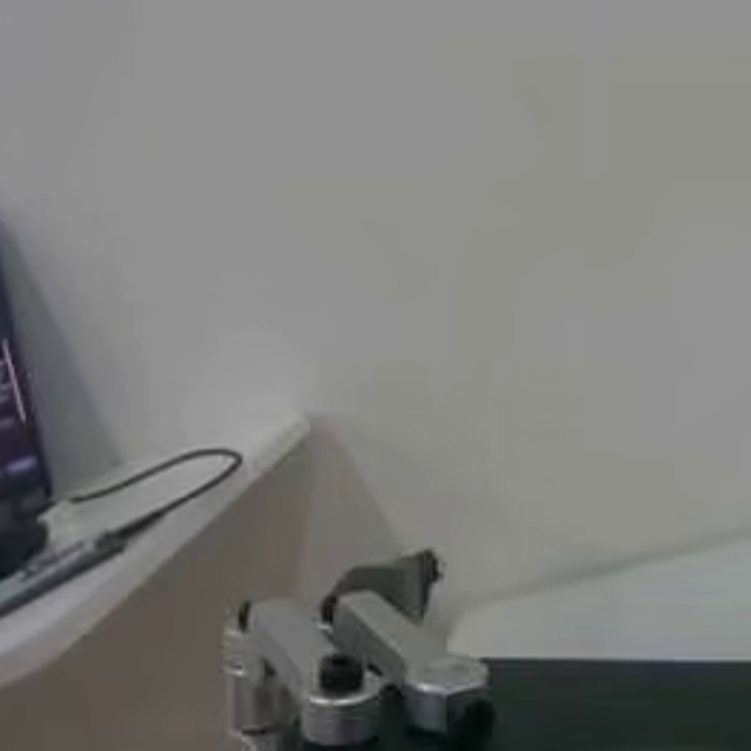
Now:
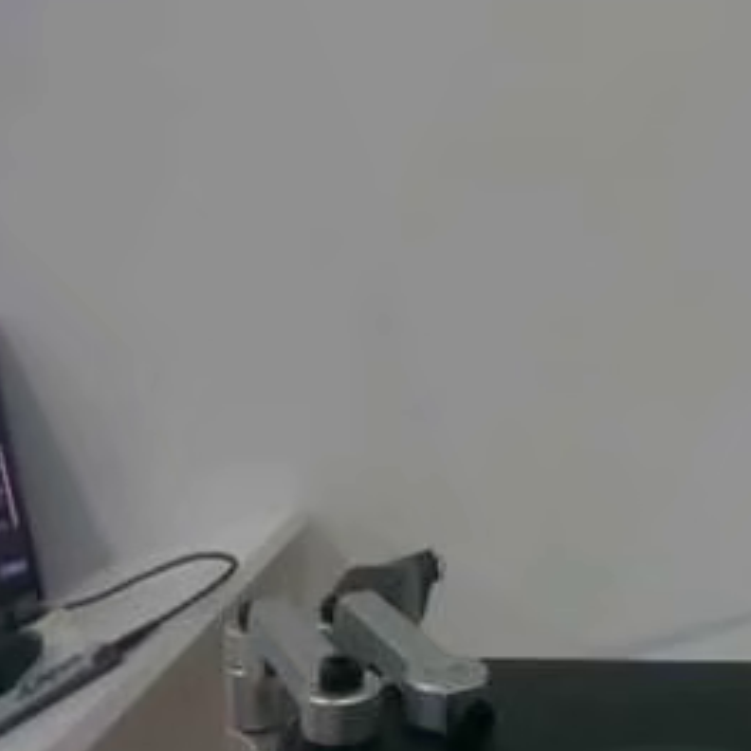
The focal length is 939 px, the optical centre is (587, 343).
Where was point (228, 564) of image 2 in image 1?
[233, 460]
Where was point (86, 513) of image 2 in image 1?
[94, 412]
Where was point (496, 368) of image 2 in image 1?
[506, 270]
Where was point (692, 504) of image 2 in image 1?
[704, 412]
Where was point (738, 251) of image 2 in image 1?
out of view
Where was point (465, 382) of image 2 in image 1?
[474, 284]
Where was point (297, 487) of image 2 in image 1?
[304, 389]
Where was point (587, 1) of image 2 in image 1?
out of view
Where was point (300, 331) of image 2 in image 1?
[307, 229]
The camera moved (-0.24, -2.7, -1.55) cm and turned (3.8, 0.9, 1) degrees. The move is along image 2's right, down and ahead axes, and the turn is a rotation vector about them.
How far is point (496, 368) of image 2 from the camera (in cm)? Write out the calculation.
Match in image 1: (506, 270)
Lens distortion: small
Without the rotation = (506, 270) rotated by (-3.8, -0.9, -1) degrees = (491, 334)
Parallax in y = 334 - 368 = -34 px
Pixels from centre = 334 - 343 = -9 px
Depth = (focal length · move down - pixels from centre · move ahead) / parallax = (939 · (-2.7) - (-9) · (-1.55)) / (-34) = (-2535.3 - 13.95) / (-34) = -2549.25 / (-34) = 75.0 cm
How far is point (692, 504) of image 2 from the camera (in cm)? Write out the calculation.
Match in image 1: (704, 412)
Lens distortion: small
Without the rotation = (704, 412) rotated by (-3.8, -0.9, -1) degrees = (692, 473)
Parallax in y = 473 - 504 = -31 px
Pixels from centre = 473 - 343 = 130 px
Depth = (focal length · move down - pixels from centre · move ahead) / parallax = (939 · (-2.7) - 130 · (-1.55)) / (-31) = (-2535.3 - (-201.5)) / (-31) = -2333.8 / (-31) = 75.3 cm
